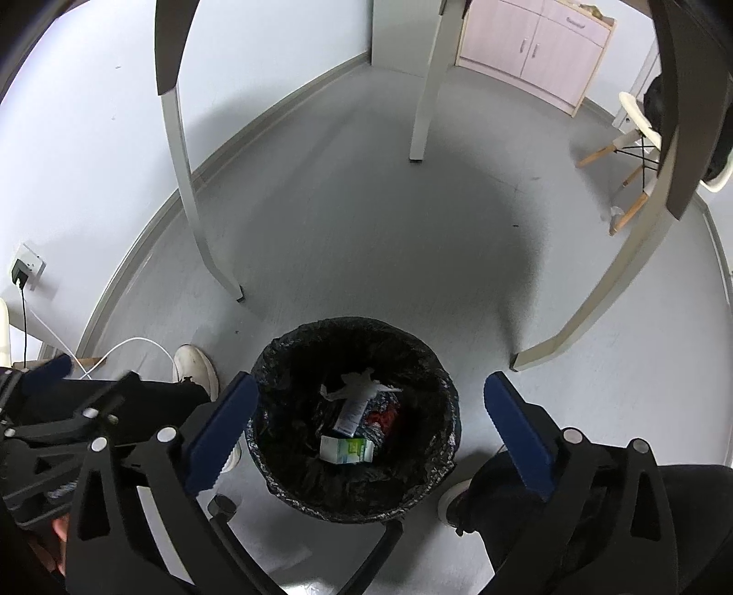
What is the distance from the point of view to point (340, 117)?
2.951ft

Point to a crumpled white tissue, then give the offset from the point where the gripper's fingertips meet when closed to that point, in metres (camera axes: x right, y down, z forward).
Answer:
(362, 388), offset (-0.021, 0.120, 0.344)

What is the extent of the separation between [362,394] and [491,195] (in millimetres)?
673

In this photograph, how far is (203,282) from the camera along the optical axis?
2.058 ft

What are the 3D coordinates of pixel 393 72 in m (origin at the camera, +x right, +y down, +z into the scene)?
(0.104, -1.168, 1.107)

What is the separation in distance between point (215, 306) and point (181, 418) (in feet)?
1.080

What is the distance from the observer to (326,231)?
68.8cm

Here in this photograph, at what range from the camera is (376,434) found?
19.23 inches

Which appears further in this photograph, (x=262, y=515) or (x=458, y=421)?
(x=262, y=515)

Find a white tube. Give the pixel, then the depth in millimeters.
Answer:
(350, 414), 460 millimeters

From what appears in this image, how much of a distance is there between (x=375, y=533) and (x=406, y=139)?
1.106 m

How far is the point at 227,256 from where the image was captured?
2.153ft

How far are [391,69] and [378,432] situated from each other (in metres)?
1.584

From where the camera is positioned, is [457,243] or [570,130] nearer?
[457,243]

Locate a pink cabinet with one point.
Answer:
(531,50)

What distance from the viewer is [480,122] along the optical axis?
93.0cm

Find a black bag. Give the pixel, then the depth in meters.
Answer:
(275, 366), 0.313 meters

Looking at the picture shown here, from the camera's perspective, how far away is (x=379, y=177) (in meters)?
0.767

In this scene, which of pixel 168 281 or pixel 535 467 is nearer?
pixel 535 467

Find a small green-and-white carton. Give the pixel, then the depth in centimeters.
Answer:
(346, 451), 43.3 centimeters

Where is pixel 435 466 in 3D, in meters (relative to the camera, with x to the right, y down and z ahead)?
(0.071, 0.191, 0.275)

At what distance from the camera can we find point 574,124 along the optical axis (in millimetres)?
1062
